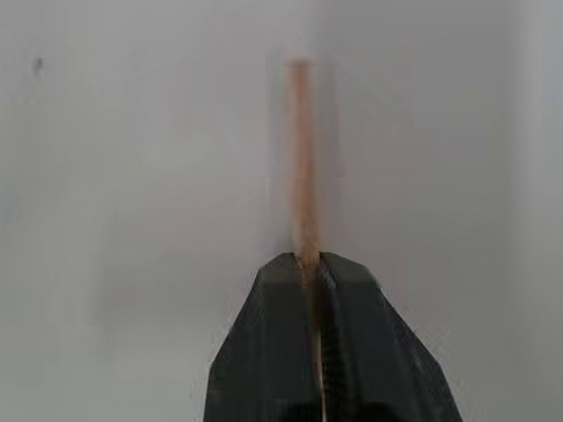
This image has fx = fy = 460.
**Question:** Range to pixel (x=211, y=255)? Report lengths in inches. A rough figure will do. Format: JSON
**Answer:** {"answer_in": 4}

**Question:** Pixel (x=188, y=130): less than 9 inches from camera? Format: JSON
**Answer:** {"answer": true}

**Question:** Estimate depth: pixel (x=115, y=287). Report lengths in inches. A rough figure will do. Format: JSON
**Answer:** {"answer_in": 4}

**Question:** How far apart, point to point, are pixel (x=188, y=130) and pixel (x=211, y=255)? Report lengths in inches. A rough figure will do. Format: JSON
**Answer:** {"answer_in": 1}

**Question:** Is distance camera to pixel (x=492, y=170) smaller than 2 inches? Format: JSON
**Answer:** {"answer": false}

**Question:** How far does the camera sit from pixel (x=549, y=167)? Report lengths in inches. A rough figure will do. Format: JSON
**Answer:** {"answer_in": 4}

**Question:** Tell me the distance from the viewpoint to pixel (x=526, y=224). Report lengths in inches. A rough figure will do. Format: JSON
**Answer:** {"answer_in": 4}

**Question:** distance from camera to pixel (x=500, y=69)? Report lengths in inches. A rough figure will do. Format: JSON
**Answer:** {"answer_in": 4}

